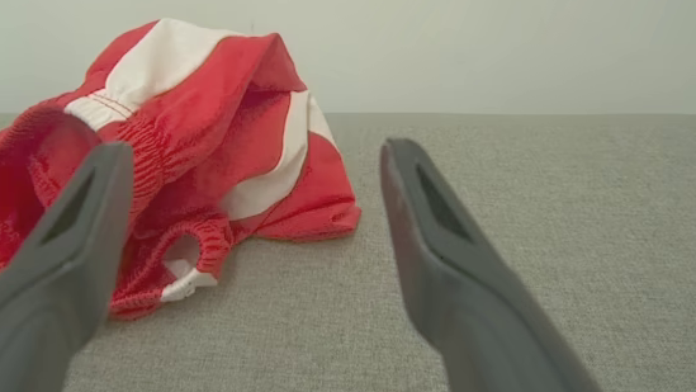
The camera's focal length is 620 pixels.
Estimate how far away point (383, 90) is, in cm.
68.1
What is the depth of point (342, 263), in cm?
32.6
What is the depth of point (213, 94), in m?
0.280
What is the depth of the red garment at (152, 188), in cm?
28.7
